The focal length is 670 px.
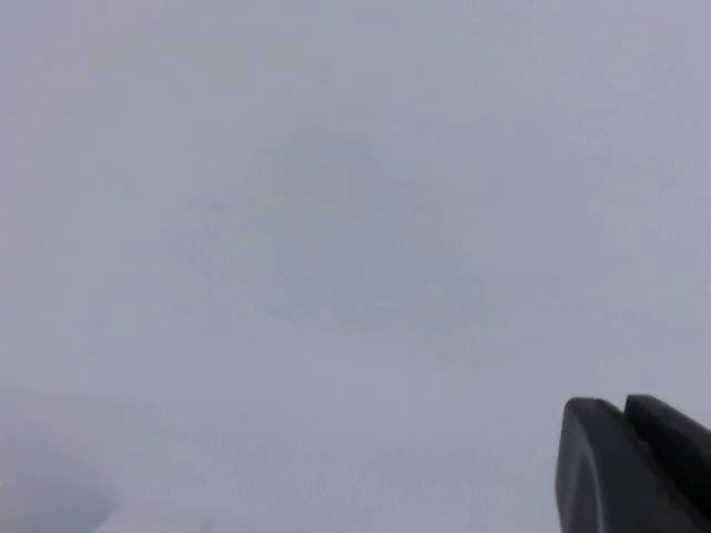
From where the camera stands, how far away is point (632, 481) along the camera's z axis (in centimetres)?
8.3

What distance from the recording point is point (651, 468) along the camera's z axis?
0.09m

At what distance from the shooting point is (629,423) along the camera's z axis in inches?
3.93

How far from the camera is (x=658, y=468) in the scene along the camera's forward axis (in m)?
0.09

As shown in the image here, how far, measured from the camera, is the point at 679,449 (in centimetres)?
9.2

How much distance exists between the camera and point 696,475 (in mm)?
88

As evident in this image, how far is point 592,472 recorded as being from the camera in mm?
92
